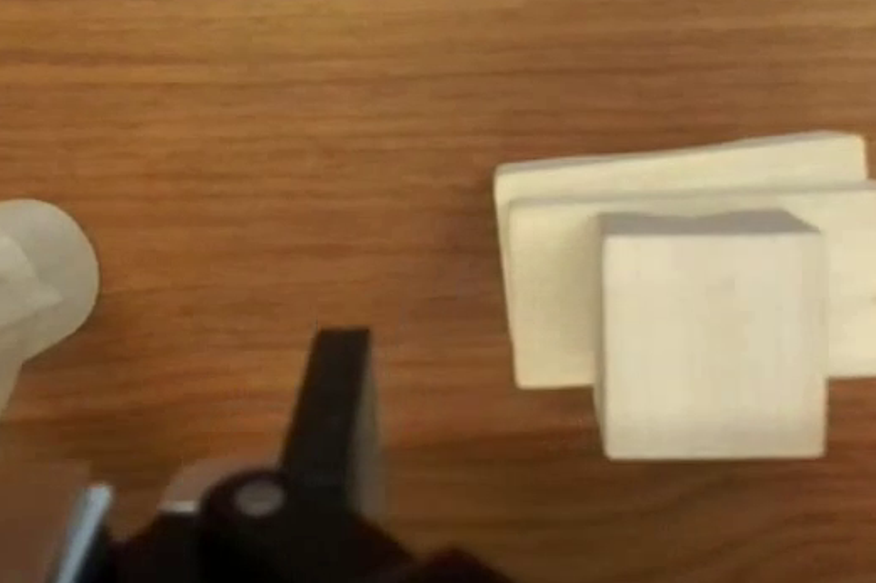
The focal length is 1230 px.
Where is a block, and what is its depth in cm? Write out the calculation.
Location: (712, 350)
Edges: (712, 215), (712, 457)
Size in the image = 457 - 215 = 242 px
Physical size: about 3.7 cm
Distance = focal length * physical size / size in the image = 1230 * 3.7 / 242 = 18.8 cm
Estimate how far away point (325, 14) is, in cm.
23.9
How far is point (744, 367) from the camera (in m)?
0.187
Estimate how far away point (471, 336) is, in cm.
24.7
